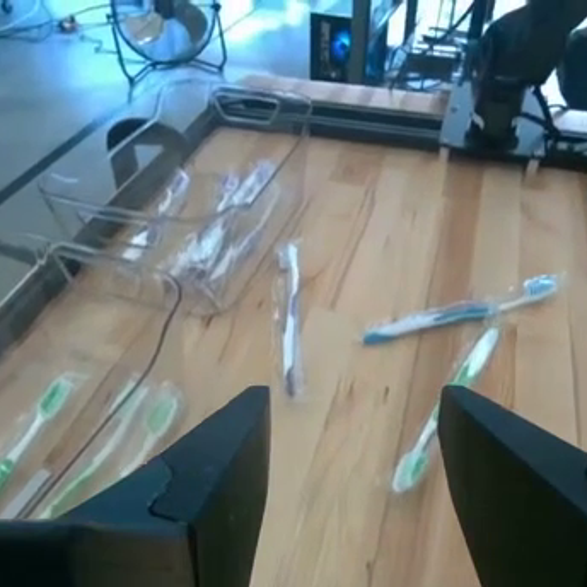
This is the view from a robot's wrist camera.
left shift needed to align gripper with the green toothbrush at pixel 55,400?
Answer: Yes.
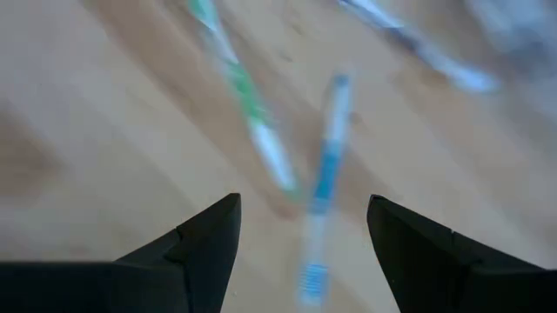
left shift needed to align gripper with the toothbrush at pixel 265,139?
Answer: Yes.
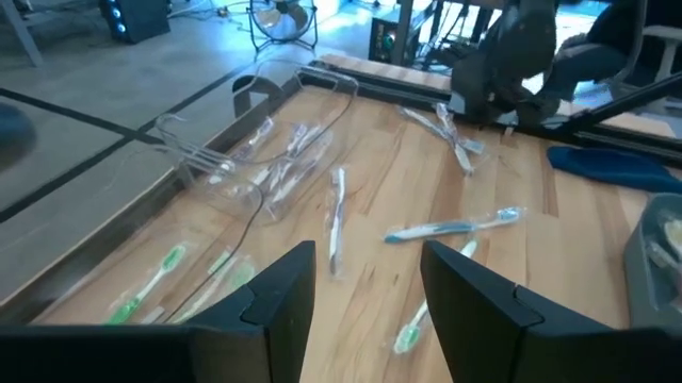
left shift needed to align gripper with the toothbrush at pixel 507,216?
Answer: No.
